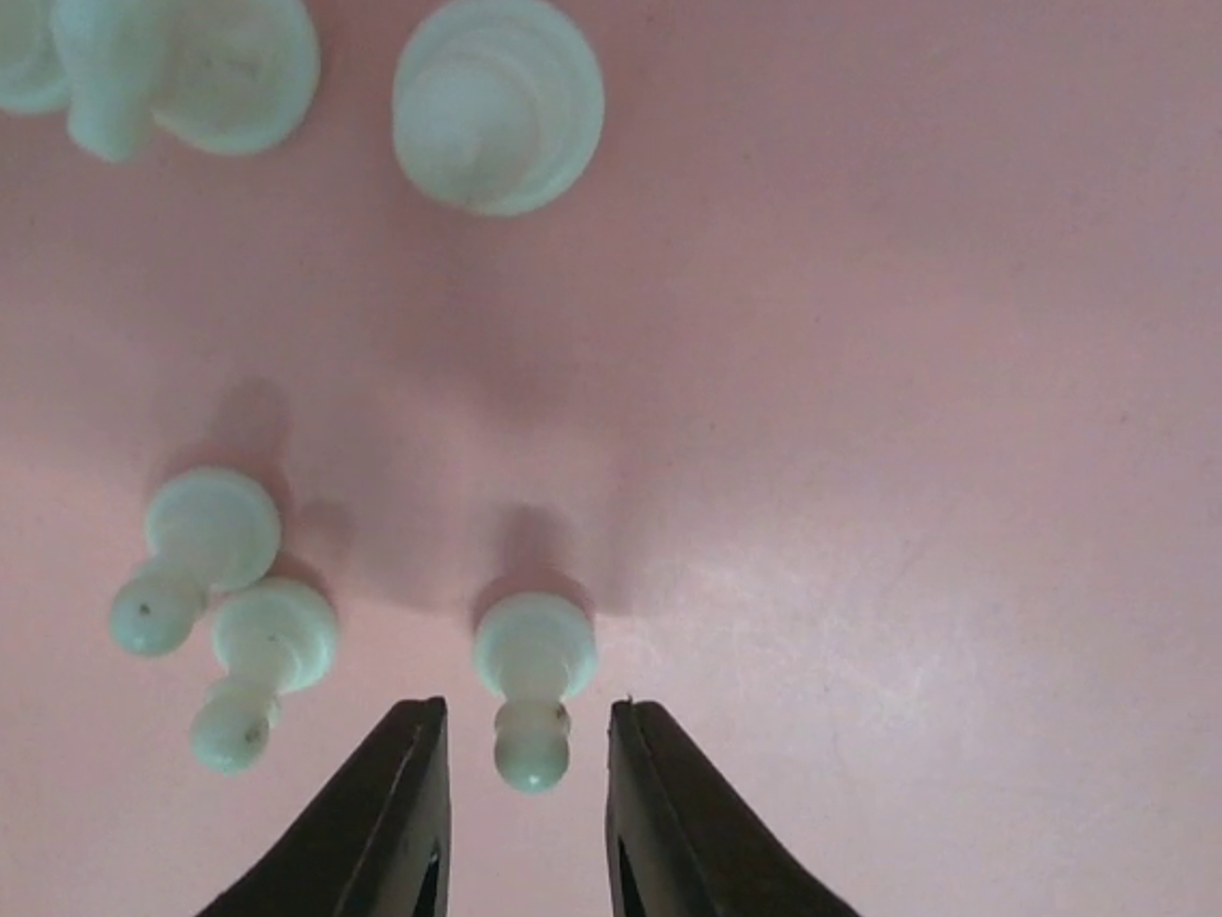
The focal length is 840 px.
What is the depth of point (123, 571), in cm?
10.7
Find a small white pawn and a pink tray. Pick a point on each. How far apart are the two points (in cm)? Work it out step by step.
Small white pawn: pixel (536, 640), depth ≈ 10.4 cm
Pink tray: pixel (842, 382), depth ≈ 9.4 cm
Difference in the image plane ≈ 4.6 cm
Depth difference = 10.4 - 9.4 = 1.0 cm
Total distance = √(difference in the image plane² + depth difference²) = √(4.6² + 1.0²) = 4.7 cm
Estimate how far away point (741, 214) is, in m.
0.087
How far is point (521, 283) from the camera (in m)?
0.090
